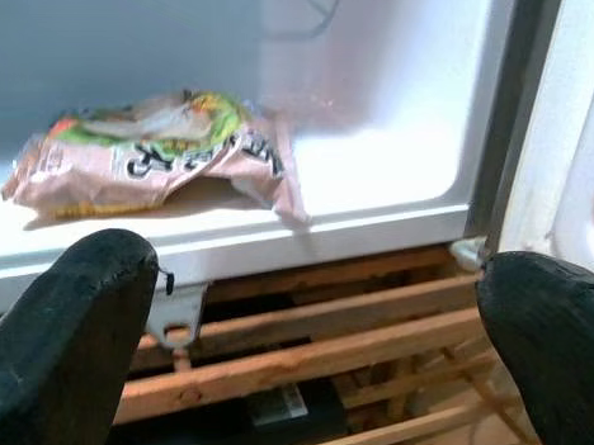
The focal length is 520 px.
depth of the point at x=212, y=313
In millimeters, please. 281
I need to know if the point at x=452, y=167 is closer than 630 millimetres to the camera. Yep.
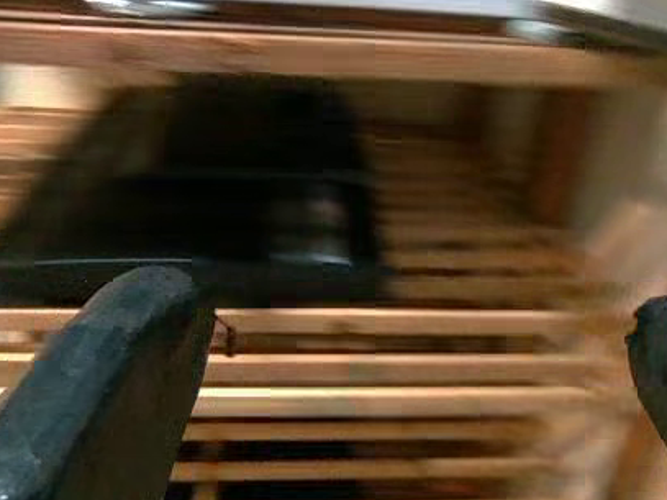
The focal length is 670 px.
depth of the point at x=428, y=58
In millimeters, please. 286
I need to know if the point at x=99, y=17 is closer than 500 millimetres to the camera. Yep.
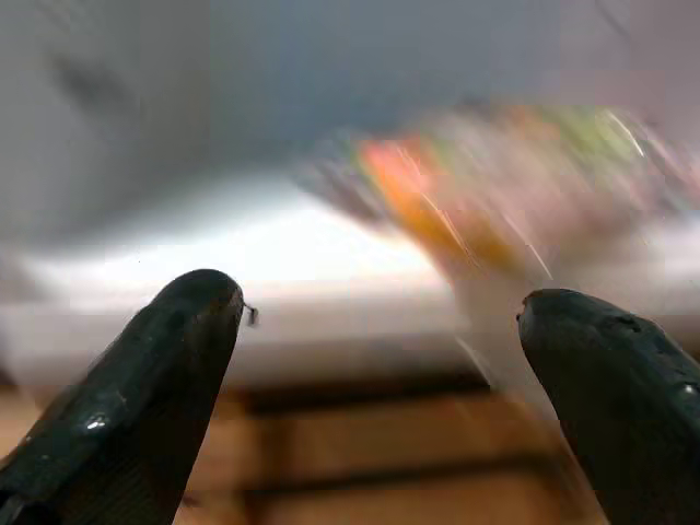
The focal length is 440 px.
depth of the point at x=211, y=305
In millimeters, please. 81
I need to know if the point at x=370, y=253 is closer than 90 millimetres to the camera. Nope.
